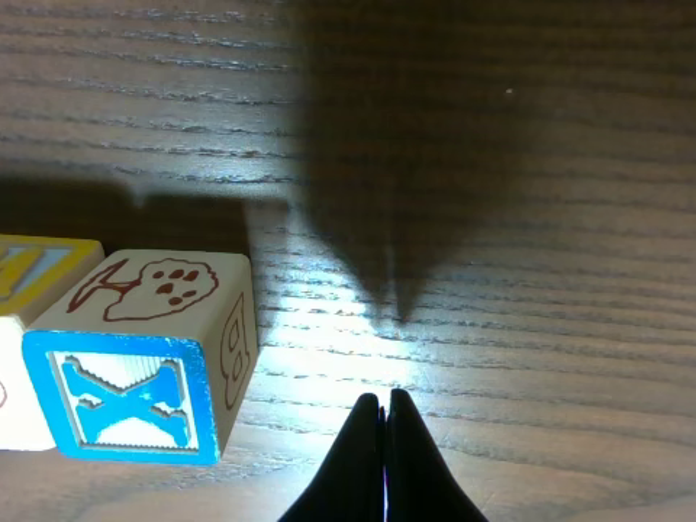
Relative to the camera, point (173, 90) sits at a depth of 0.09 m.
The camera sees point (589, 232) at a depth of 0.09 m.
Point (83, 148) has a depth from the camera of 0.09 m.
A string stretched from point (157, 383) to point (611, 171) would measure 0.09 m.
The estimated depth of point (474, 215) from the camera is 0.09 m.
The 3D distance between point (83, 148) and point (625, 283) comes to 0.11 m.
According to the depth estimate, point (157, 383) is 0.08 m from the camera.
